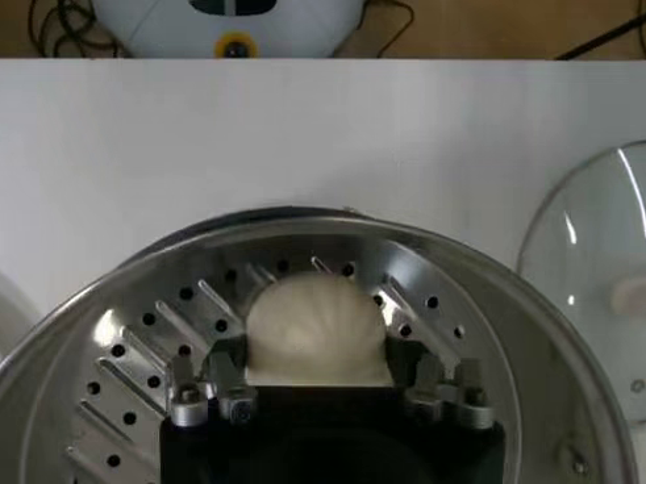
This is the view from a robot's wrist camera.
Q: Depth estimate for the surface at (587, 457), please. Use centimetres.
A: About 22.2 centimetres.
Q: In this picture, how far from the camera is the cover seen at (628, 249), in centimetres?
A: About 44.8 centimetres.
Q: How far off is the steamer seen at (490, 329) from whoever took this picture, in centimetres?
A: About 25.2 centimetres.
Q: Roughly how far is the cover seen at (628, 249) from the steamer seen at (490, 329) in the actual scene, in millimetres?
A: About 290 millimetres.
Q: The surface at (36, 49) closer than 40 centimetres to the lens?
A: No.
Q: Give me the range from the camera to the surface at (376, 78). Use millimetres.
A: About 387 millimetres.
